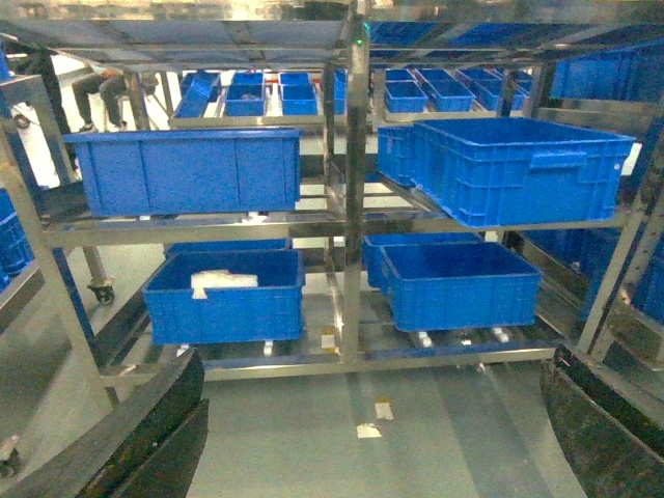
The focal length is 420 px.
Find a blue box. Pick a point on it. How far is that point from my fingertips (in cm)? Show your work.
Where the fingertips would meet: at (378, 354), depth ≈ 10.0 cm
Blue box: at (264, 311), depth ≈ 114.1 cm
Forward = object depth − fingertip depth = 114.1 − 10.0 = 104.1 cm
Right of the fingertips ≈ -22.1 cm
Down from the fingertips ≈ 12.0 cm
Straight-line distance = √(forward² + right² + down²) = √(104.1² + (-22.1)² + 12.0²) = 107.1 cm
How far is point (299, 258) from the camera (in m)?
1.326
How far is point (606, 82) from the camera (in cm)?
130.1
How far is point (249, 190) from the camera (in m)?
0.909
